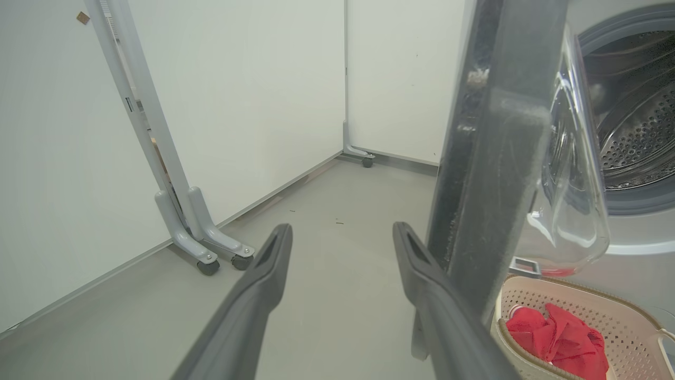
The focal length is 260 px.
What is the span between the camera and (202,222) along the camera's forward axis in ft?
2.47

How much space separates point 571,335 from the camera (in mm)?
399

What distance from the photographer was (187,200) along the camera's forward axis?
72.2cm

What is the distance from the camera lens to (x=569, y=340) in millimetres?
396

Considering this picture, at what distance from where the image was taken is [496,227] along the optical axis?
0.10 metres

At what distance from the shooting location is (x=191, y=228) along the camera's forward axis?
2.427 feet

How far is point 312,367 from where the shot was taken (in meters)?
0.49

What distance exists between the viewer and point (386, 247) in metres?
0.82
